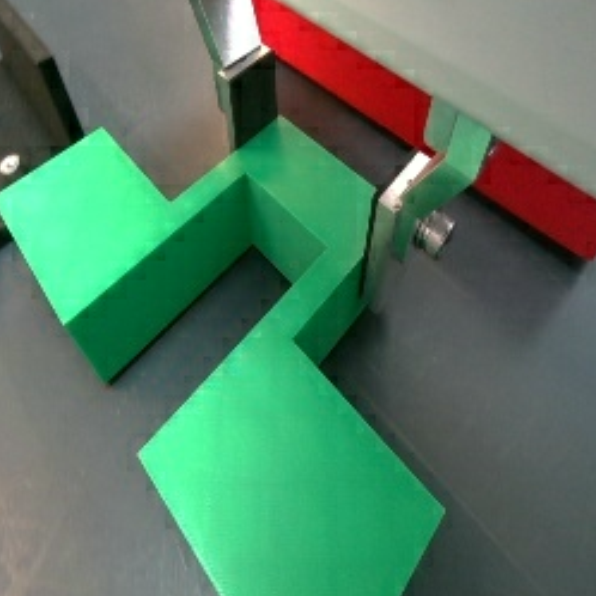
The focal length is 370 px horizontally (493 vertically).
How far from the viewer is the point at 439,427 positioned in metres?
0.127

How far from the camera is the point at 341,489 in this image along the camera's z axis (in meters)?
0.095

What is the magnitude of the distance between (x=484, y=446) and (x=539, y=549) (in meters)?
0.025

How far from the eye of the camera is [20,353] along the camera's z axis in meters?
0.142

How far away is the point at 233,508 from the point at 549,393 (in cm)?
11.3

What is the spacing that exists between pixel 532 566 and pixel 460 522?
2.0cm

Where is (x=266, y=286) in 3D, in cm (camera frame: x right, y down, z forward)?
(-1.3, -0.4, 15.7)

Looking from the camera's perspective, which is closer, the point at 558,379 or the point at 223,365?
the point at 223,365

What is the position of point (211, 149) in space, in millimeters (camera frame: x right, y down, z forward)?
(-46, -59, 197)

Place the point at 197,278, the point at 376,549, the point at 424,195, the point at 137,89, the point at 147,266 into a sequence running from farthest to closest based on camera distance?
the point at 137,89 → the point at 197,278 → the point at 147,266 → the point at 424,195 → the point at 376,549

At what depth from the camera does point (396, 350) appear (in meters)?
0.141

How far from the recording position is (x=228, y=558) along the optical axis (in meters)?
0.087

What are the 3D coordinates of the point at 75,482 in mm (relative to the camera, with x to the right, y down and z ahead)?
(-73, 45, 120)

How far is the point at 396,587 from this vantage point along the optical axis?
86 millimetres

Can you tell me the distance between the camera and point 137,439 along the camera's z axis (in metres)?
0.126

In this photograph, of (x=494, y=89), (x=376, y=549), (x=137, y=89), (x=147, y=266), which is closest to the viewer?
(x=494, y=89)

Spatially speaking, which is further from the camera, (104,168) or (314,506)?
(104,168)

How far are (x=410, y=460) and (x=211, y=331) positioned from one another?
80 mm

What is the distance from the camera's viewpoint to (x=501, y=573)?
0.353 ft

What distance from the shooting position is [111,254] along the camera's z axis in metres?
0.130

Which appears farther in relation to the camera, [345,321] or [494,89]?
[345,321]

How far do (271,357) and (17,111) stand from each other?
199 millimetres

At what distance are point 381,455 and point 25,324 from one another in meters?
0.144
